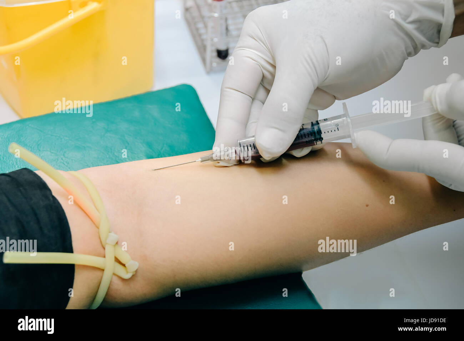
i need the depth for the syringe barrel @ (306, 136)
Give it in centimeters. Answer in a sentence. The syringe barrel @ (306, 136) sits about 35.9 cm away.
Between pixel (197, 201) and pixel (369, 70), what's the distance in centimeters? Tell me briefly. Roughly 13.9 cm.
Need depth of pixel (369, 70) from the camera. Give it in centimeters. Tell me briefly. Looks like 38.4 cm.
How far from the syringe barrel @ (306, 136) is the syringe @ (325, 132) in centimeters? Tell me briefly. 1.1 cm or so.
